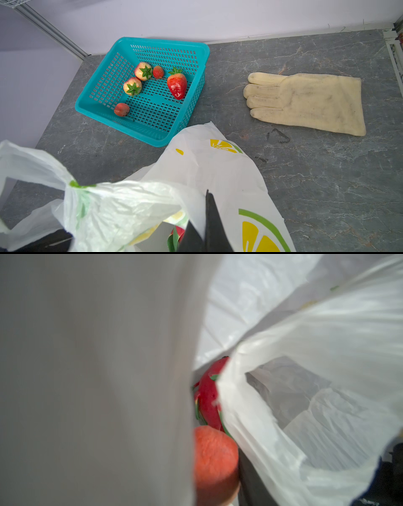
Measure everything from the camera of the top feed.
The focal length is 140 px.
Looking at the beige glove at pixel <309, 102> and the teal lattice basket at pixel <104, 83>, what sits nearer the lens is the beige glove.
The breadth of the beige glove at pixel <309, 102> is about 5 inches.
